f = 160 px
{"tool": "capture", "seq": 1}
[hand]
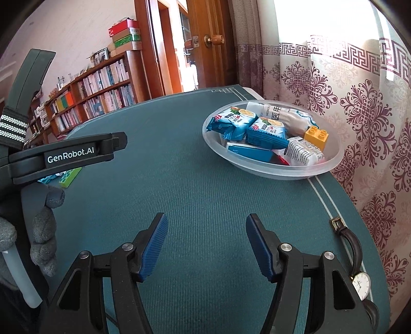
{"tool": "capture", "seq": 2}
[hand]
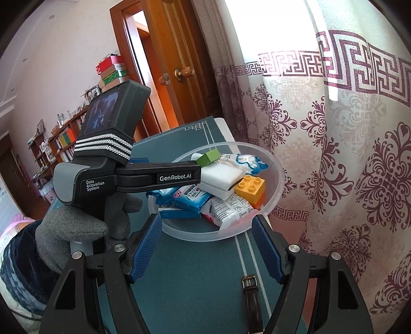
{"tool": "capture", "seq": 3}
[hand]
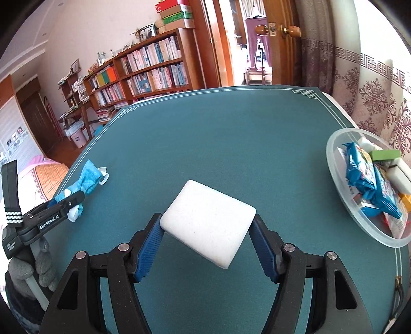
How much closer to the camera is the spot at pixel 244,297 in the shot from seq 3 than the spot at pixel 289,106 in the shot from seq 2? 5.2 inches
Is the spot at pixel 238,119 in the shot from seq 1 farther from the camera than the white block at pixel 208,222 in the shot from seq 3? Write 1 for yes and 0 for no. 1
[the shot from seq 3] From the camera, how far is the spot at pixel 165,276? 5.7 inches
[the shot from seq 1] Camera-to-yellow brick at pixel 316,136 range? 6.9 inches
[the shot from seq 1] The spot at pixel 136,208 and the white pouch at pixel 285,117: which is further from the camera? The white pouch at pixel 285,117
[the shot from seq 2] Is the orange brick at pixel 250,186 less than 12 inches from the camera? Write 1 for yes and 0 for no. 1
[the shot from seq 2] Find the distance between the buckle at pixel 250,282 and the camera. 5.5 inches
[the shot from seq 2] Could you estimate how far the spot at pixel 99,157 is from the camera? 4.2 inches
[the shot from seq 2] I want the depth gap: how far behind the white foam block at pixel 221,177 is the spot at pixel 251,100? 19.0 inches
